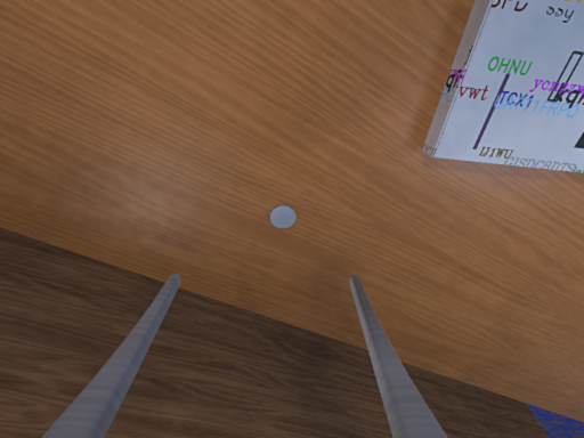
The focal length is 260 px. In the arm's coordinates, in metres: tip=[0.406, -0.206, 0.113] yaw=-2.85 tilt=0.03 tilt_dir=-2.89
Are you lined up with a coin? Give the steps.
Coin: pixel (283, 216)
Spot straight below the gripper: (270, 198)
Offset right in the image ≈ 0.010 m
Offset up in the image ≈ -0.015 m
Image right, in the arm's axes = (cos(yaw), sin(yaw)) = (cos(-2.85), sin(-2.85)) = (-0.958, -0.287)
Image up, in the arm's axes = (-sin(yaw), cos(yaw)) = (0.287, -0.958)
Move = offset right × image right + offset up × image up = 0.010 × (-0.958, -0.287) + (-0.015) × (0.287, -0.958) = (-0.014, 0.011) m
Goal = tip + move = (0.406, -0.206) + (-0.014, 0.011) = (0.392, -0.195) m
Distance to move = √((-0.014)² + 0.011²) = 0.018 m
Lined up (within 0.02 m)? 0.018 < 0.02, so yes
